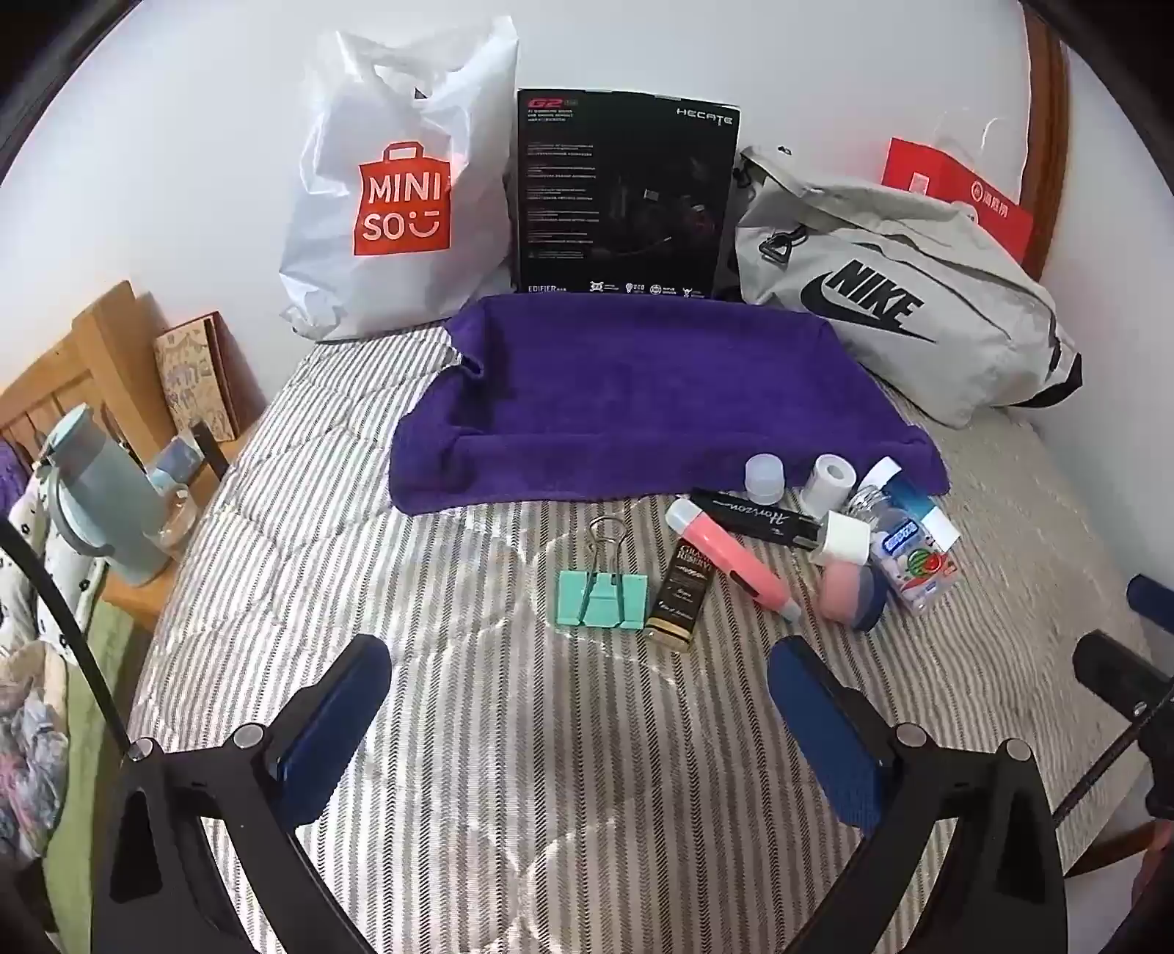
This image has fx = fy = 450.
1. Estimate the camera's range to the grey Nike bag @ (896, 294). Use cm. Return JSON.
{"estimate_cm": 30.8}
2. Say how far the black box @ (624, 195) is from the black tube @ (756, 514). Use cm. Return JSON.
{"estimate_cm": 33.0}
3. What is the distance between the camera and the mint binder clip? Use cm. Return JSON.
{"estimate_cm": 20.9}
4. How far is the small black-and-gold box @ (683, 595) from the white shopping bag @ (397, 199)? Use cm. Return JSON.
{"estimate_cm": 36.7}
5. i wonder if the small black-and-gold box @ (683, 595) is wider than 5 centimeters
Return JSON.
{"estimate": false}
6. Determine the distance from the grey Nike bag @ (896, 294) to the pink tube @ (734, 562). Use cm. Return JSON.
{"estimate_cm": 32.7}
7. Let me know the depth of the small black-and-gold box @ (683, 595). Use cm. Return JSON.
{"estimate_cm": 21.2}
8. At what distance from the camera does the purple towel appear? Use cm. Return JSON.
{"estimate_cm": 32.4}
